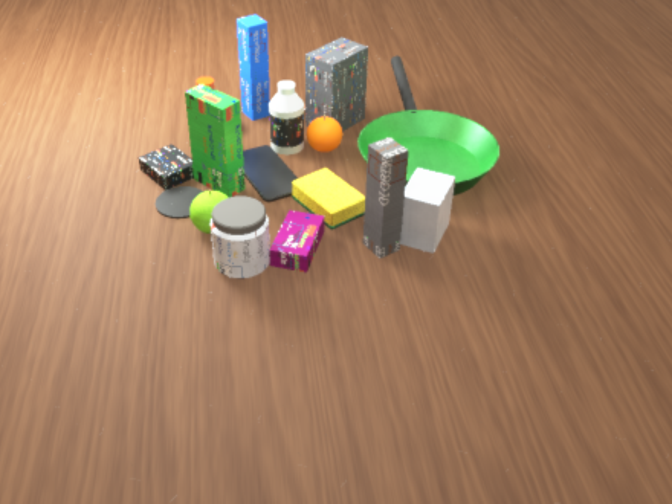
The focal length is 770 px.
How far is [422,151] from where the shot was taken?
1377mm

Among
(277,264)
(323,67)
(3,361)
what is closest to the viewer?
(3,361)

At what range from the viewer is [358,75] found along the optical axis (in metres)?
1.391

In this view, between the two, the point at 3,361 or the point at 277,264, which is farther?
the point at 277,264

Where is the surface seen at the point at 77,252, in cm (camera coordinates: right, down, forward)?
(-39.1, 0.1, 114.7)

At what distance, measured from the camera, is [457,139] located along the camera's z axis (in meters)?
1.399

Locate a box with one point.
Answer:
[336, 83]

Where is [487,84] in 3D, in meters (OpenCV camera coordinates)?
(0.313, -0.345, 1.589)

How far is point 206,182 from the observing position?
1280 millimetres

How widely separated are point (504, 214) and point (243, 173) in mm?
428

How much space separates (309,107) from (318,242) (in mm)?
352

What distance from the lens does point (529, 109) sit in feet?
4.960

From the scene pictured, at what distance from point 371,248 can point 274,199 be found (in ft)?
0.652

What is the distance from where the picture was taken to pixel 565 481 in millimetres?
869

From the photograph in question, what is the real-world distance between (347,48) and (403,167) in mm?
399

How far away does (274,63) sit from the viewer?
1.651 meters

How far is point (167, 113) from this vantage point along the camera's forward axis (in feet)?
4.839

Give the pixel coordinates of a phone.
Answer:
[268,173]
